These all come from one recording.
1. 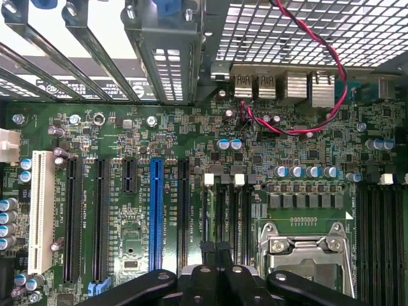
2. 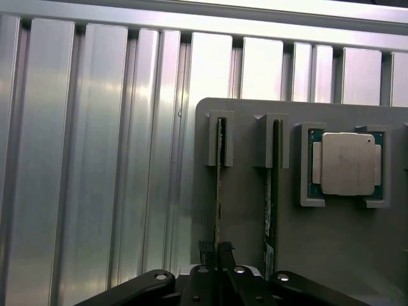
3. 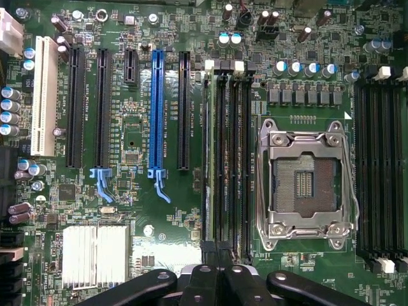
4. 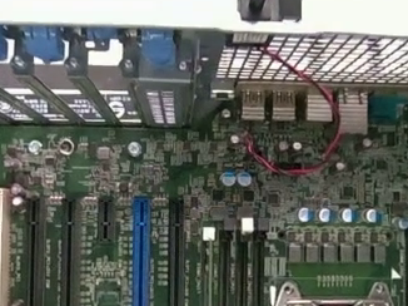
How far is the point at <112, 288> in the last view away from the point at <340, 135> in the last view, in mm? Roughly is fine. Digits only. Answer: 166
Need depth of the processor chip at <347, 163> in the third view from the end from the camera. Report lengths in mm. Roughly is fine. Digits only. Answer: 171
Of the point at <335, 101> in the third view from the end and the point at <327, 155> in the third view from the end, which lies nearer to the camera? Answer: point at <327, 155> in the third view from the end
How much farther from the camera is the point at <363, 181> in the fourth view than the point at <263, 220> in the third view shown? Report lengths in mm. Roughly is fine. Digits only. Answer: 107
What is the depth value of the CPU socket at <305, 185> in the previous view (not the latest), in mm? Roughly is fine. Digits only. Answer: 198
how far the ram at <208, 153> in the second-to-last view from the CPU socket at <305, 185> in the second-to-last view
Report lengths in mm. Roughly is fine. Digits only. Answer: 81
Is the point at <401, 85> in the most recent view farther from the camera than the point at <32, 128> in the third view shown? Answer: yes
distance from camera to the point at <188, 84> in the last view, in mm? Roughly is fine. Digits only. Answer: 197
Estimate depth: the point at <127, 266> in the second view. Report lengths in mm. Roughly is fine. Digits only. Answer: 181
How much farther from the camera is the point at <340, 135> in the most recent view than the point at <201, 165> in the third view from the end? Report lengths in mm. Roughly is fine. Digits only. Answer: 122
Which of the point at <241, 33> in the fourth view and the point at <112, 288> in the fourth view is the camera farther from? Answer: point at <112, 288> in the fourth view
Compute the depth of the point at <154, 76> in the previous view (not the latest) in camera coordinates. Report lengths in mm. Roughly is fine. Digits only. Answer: 189
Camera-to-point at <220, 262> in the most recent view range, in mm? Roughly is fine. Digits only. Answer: 290
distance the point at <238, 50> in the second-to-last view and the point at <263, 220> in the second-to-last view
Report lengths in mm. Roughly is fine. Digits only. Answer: 136
